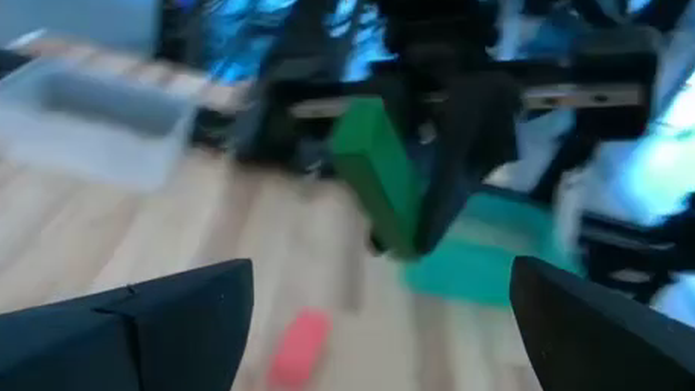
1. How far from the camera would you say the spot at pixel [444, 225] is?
21.7cm
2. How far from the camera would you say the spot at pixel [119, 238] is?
46.5cm
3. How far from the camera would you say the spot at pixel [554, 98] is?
22.7cm
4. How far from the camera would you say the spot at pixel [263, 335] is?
42.7cm
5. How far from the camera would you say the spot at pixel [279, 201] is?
57.9cm
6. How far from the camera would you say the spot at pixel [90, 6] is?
280.5cm
